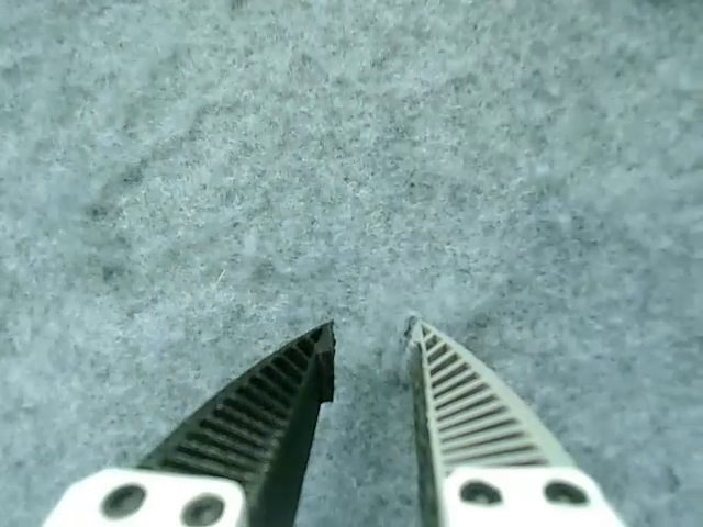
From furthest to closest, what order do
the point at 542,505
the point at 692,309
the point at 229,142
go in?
the point at 229,142 > the point at 692,309 > the point at 542,505

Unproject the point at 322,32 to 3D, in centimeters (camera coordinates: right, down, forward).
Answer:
(-0.8, -6.3, 13.5)

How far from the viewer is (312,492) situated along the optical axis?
0.431ft

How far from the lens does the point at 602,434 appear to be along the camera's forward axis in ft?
0.388

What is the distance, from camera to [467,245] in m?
0.127

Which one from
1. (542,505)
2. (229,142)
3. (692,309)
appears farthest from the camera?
(229,142)

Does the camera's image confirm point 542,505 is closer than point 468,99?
Yes

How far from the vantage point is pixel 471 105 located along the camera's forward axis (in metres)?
0.128

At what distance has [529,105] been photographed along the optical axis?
0.125 metres

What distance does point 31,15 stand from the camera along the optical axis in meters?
0.151

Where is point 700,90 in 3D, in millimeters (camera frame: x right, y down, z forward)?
(83, -41, 117)

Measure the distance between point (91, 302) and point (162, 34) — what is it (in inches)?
3.15

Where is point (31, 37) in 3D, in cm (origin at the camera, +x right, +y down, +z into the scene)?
(-9.8, -6.9, 15.1)

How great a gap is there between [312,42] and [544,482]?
11.8cm

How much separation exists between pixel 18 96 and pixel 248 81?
7.4 cm

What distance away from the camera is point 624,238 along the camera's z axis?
12.0 cm

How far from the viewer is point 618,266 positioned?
120mm

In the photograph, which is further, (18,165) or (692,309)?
(18,165)

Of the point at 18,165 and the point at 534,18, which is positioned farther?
the point at 18,165

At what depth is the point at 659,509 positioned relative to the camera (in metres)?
0.116

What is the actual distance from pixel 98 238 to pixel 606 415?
0.472ft

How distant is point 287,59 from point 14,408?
128mm
